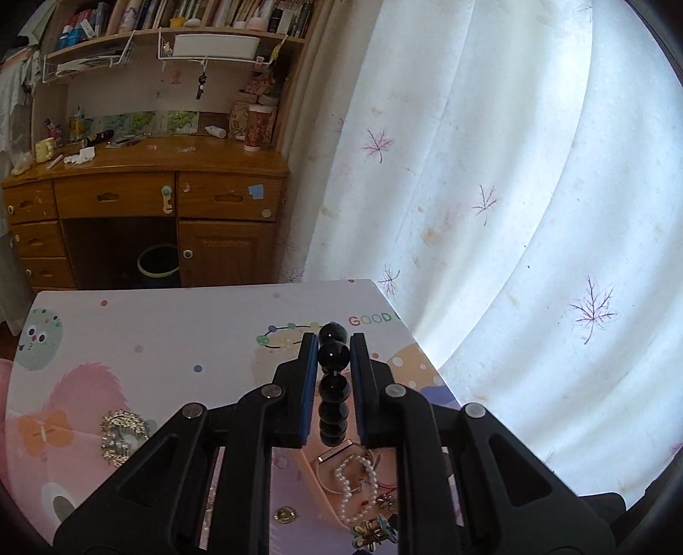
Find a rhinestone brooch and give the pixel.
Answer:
(122, 436)

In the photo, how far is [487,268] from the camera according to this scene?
13.31 inches

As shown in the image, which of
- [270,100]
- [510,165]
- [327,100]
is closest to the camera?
[510,165]

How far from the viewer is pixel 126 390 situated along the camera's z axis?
215 millimetres

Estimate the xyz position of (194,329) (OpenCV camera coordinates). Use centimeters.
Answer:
(-19.9, 8.7, 32.7)

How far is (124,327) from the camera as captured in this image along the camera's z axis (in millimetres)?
280

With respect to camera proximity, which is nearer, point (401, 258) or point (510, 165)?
point (510, 165)

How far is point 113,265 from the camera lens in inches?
37.53

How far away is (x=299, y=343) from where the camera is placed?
0.367 metres

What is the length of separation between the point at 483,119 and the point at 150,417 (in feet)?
1.794

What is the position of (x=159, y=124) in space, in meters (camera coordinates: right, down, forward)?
(-0.838, -0.685, 0.901)

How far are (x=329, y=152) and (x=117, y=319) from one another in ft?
1.683

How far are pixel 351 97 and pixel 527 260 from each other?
1.401ft

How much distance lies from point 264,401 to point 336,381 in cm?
5.0

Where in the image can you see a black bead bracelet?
(334,384)

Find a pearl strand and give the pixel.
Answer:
[357, 487]

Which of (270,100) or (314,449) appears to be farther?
(270,100)

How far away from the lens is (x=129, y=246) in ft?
3.103

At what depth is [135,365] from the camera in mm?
247

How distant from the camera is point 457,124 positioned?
289mm
